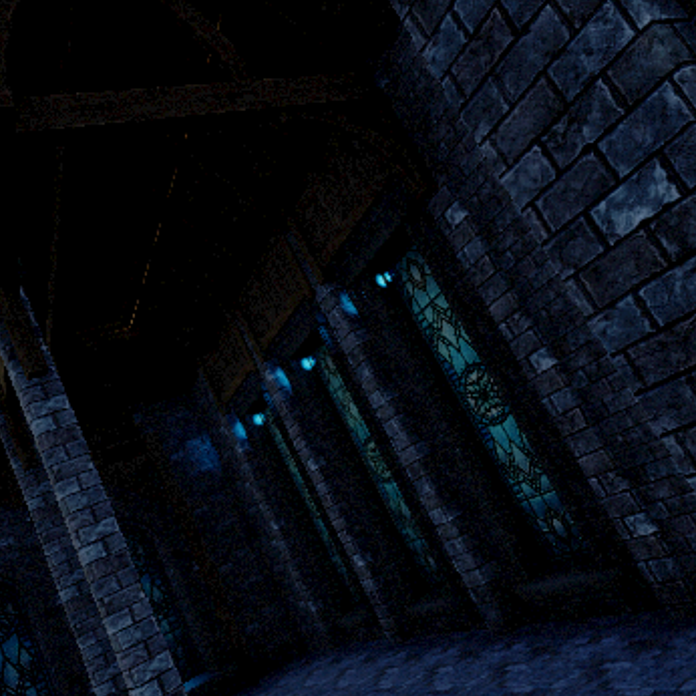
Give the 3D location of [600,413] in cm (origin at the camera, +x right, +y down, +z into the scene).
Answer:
(259, 71, 687)

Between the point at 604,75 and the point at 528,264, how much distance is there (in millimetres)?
4690

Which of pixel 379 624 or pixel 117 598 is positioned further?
pixel 379 624

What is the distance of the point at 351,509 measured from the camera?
39.1 feet

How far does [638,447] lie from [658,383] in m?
4.38

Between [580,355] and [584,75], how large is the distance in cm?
469

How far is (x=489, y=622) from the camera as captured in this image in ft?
29.8

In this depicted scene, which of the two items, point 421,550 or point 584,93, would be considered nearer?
point 584,93

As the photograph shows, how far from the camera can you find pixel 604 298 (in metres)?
2.76

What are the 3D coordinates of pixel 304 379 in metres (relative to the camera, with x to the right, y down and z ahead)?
(-0.85, 0.63, 11.95)

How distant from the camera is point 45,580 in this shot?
1323 cm

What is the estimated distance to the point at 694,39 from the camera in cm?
248

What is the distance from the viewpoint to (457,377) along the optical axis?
9.08m

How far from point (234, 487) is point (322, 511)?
398 cm

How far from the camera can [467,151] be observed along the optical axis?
290 inches

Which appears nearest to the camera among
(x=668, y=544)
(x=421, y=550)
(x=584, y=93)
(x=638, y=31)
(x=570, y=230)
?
(x=638, y=31)

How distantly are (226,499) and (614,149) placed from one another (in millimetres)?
14553

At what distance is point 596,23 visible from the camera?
8.23 ft

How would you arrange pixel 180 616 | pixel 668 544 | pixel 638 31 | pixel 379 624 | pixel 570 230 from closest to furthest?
pixel 638 31
pixel 570 230
pixel 668 544
pixel 379 624
pixel 180 616

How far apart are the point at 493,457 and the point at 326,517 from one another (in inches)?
192

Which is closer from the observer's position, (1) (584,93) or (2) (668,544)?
(1) (584,93)

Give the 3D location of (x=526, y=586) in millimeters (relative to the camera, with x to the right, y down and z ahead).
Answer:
(2310, 3171, 8501)

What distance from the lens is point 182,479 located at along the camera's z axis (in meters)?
15.5
